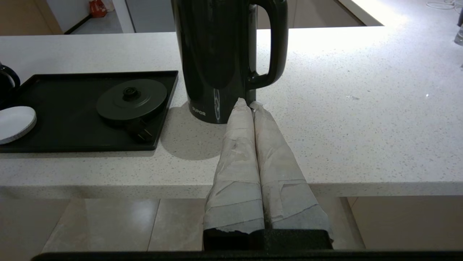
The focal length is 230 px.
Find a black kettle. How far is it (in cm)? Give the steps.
Location: (220, 54)
Opposite edges: (181, 61), (285, 61)
Apparent span = 285 - 181 = 104 px
Actual span ≈ 16.3 cm
Distance from the camera = focal length * actual span / apparent span = 230 * 16.3 / 104 = 36.0 cm
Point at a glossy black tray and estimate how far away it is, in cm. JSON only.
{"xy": [65, 119], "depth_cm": 45.3}
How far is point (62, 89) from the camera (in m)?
0.52
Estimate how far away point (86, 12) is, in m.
3.44
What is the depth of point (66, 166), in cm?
37.5
